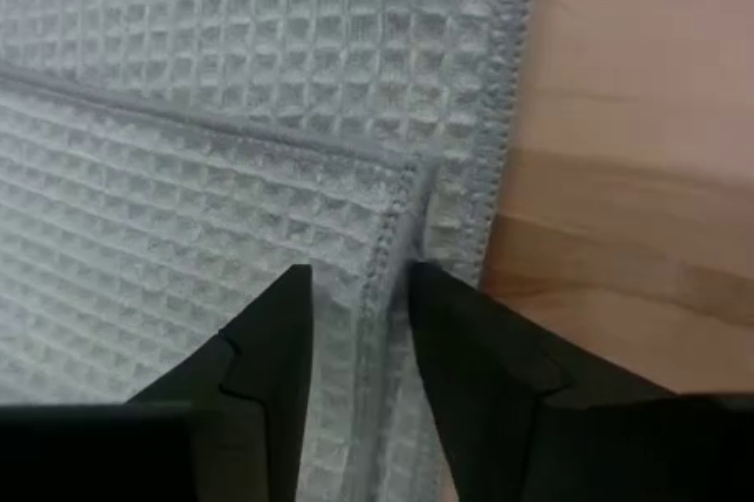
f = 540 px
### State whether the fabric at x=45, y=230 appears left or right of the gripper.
left

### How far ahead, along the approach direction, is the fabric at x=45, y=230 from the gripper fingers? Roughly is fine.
about 4 centimeters

